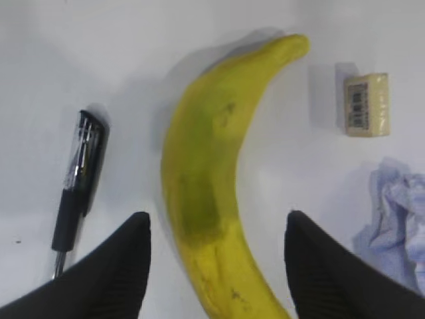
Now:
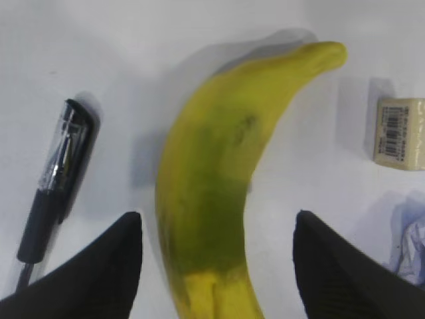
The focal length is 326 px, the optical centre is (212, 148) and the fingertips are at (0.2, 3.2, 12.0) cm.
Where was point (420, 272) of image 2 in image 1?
[398, 229]
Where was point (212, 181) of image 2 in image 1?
[206, 160]
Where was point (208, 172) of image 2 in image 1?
[201, 154]
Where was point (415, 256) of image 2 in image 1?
[391, 214]
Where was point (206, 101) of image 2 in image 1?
[194, 96]
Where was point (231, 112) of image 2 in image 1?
[215, 103]
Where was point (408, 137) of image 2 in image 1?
[369, 108]
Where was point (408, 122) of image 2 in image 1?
[368, 95]
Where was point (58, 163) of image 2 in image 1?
[78, 164]
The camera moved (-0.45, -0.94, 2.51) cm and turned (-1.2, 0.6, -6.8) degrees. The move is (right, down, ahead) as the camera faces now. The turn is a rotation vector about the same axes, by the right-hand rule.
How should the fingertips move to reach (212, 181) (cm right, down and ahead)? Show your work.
In image 1: (206, 160)
Lens distortion: small
Corrected for the turn = (206, 160) rotated by (1.2, -0.6, 6.8) degrees = (202, 152)
Parallax in y = 152 - 181 = -29 px
Pixels from centre = 152 - 148 = 4 px
Depth = (focal length * move down - pixels from centre * move ahead) / parallax = (326 * (-0.94) - 4 * 2.51) / (-29) = (-306.44 - 10.04) / (-29) = -316.48 / (-29) = 10.9 cm
Right of the camera = (x - centre x) * depth / focal length = (212 - 212) * 10.9 / 326 = 0.0 cm
Down from the camera = (y - centre y) * depth / focal length = (181 - 148) * 10.9 / 326 = 1.1 cm
Offset = (right, down, depth) - fingertips = (0.0, 1.1, 10.9) - (0.2, 3.2, 12.0) = (-0.2, -2.1, -1.1) cm
Between the fingers? no
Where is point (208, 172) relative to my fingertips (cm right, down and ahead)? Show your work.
In image 1: (201, 154)
Lens distortion: small
Corrected for the turn = (201, 154) rotated by (1.2, -0.6, 6.8) degrees = (197, 146)
Parallax in y = 146 - 172 = -26 px
Pixels from centre = 146 - 148 = -2 px
Depth = (focal length * move down - pixels from centre * move ahead) / parallax = (326 * (-0.94) - (-2) * 2.51) / (-26) = (-306.44 - (-5.02)) / (-26) = -301.42 / (-26) = 11.6 cm
Right of the camera = (x - centre x) * depth / focal length = (208 - 212) * 11.6 / 326 = -0.1 cm
Down from the camera = (y - centre y) * depth / focal length = (172 - 148) * 11.6 / 326 = 0.9 cm
Offset = (right, down, depth) - fingertips = (-0.1, 0.9, 11.6) - (0.2, 3.2, 12.0) = (-0.3, -2.3, -0.4) cm
Between the fingers? no
